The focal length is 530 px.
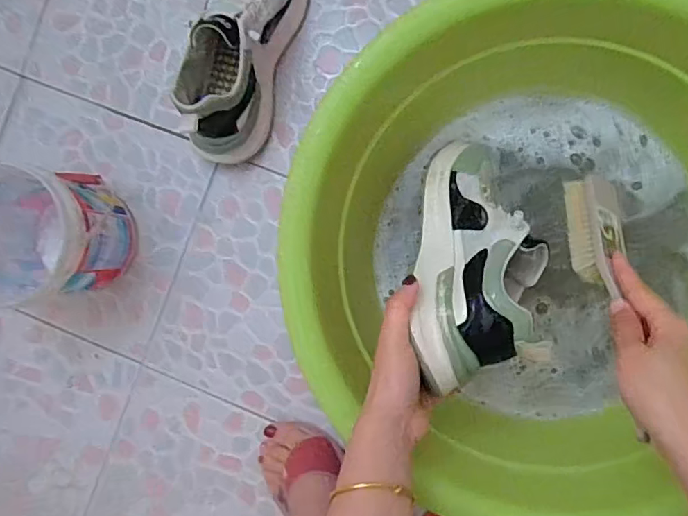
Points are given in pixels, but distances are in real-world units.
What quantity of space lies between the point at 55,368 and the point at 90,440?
104 millimetres

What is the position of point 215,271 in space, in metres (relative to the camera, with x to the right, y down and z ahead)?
(-0.160, 0.018, 0.697)

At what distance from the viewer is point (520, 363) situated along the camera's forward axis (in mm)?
581

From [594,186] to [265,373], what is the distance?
0.452 m

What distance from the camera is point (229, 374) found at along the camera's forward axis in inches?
27.31

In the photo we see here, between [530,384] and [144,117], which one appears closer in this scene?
[530,384]

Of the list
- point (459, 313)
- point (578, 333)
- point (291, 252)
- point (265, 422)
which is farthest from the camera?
point (265, 422)

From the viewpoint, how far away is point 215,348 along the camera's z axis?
27.52 inches

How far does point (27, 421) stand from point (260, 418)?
0.315m

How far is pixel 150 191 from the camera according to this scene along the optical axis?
2.362ft

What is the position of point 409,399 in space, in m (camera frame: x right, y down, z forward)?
(0.053, 0.112, 0.414)

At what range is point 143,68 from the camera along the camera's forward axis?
71.7 cm

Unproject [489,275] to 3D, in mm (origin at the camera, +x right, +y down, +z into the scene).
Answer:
(126, 15, 442)

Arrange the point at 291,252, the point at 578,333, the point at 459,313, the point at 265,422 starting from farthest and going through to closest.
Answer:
the point at 265,422
the point at 578,333
the point at 291,252
the point at 459,313

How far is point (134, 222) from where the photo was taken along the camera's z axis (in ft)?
2.347

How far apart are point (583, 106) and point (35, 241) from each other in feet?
2.229

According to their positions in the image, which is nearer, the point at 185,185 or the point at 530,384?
the point at 530,384

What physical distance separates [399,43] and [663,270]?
0.376 m

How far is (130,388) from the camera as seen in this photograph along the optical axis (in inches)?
28.11

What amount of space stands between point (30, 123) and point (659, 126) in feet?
2.557

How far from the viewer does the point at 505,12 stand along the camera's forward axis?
478 mm

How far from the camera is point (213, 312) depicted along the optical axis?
695mm

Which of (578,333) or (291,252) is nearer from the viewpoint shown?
(291,252)
